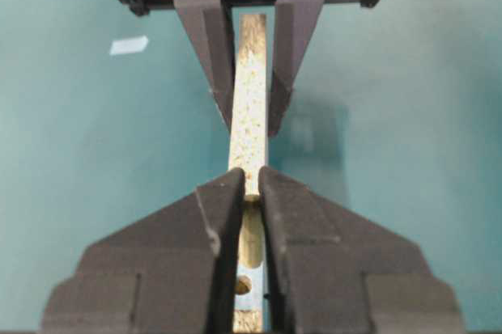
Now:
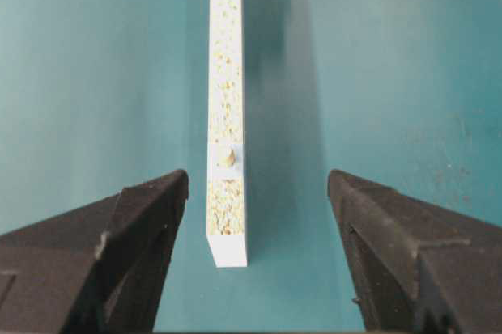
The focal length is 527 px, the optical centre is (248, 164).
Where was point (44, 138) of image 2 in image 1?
[35, 269]
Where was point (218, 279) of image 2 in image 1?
out of view
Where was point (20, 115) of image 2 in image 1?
[14, 243]
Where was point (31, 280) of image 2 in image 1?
on the gripper
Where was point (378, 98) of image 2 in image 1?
[424, 233]
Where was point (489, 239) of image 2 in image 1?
on the gripper
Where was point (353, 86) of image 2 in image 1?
[393, 221]
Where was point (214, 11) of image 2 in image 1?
[236, 128]
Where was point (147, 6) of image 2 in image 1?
[169, 139]
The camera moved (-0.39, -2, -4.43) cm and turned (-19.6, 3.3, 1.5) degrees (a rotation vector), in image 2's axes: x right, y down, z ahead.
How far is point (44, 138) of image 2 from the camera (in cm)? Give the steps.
Match in image 1: (35, 269)
Lens distortion: small
Corrected for the turn = (35, 269) rotated by (19.6, -3.3, -1.5) degrees = (2, 93)
Parallax in y = 93 - 138 = -45 px
Pixels from centre = 93 - 164 = -71 px
Depth = (focal length × move down - pixels from centre × move ahead) / parallax = (527 × (-2) - (-71) × (-4.43)) / (-45) = (-1054 - 314.53) / (-45) = -1368.53 / (-45) = 30.4 cm
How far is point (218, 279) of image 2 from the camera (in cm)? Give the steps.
Match in image 1: out of view, so can't triangulate
Estimated depth ≈ 26.1 cm
